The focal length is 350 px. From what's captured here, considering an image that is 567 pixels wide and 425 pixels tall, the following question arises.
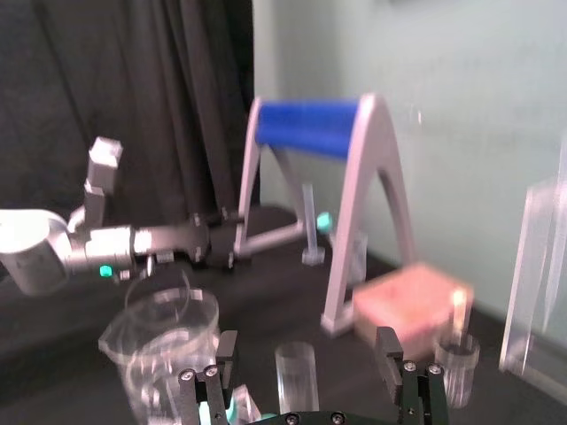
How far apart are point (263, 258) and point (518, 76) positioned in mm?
540

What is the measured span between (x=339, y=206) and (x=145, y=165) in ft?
2.282

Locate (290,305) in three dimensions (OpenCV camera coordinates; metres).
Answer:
(0.004, 0.126, 0.500)

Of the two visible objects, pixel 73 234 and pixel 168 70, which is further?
pixel 168 70

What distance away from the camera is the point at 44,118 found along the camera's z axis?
109.2cm

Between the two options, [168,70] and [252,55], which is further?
[252,55]

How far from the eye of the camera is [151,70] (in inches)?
42.90

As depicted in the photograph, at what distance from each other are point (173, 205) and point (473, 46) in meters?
1.007

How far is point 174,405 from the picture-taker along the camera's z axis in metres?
0.276

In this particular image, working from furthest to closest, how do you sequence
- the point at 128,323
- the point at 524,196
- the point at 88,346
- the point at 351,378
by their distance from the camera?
the point at 524,196 > the point at 88,346 > the point at 351,378 > the point at 128,323

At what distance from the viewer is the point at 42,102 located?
1075mm

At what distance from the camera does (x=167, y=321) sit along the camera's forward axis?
33.4 centimetres

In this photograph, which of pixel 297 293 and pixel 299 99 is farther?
pixel 299 99

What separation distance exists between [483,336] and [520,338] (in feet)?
0.139

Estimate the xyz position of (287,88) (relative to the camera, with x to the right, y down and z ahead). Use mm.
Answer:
(2, -463, 1246)

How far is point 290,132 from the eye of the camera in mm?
520

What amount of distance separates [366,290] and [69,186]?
1.144 meters

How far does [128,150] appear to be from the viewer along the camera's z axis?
120.0cm

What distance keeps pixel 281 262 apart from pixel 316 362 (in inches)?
9.75

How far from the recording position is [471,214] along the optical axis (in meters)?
0.734

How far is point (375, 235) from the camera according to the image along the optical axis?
101.6cm

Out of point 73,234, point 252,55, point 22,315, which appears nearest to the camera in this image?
point 73,234

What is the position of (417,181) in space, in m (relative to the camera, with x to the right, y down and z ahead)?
(0.314, -0.089, 0.838)
